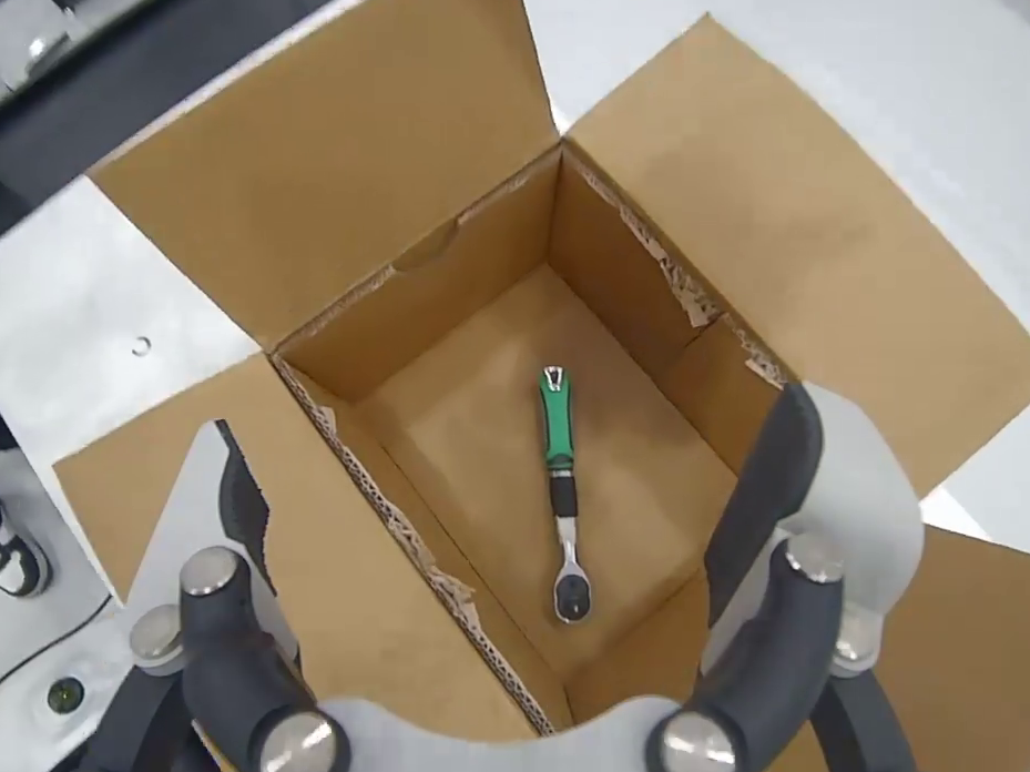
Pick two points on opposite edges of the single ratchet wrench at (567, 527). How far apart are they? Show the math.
Physical size ≈ 19.3 cm
Edge pixels: (557, 366), (574, 623)
Apparent size = √((574 − 557)² + (623 − 366)²) = 258 px
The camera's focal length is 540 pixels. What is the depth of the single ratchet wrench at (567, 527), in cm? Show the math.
Distance = focal length × physical size ÷ apparent size = 540 × 19.3 ÷ 258 = 40.4 cm
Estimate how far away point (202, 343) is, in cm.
48.9
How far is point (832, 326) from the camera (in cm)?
29.8
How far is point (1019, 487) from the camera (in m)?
1.04
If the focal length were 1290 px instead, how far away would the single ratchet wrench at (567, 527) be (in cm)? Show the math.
Distance = focal length × physical size ÷ apparent size = 1290 × 19.3 ÷ 258 = 96.5 cm
